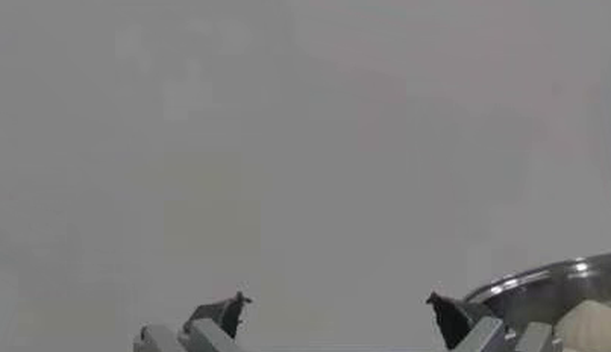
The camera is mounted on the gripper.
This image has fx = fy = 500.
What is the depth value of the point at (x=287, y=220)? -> 25.0 inches.
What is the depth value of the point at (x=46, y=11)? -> 24.4 inches.
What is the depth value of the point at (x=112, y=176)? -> 24.9 inches.
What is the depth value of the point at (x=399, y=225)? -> 24.9 inches.
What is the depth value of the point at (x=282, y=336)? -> 25.4 inches.
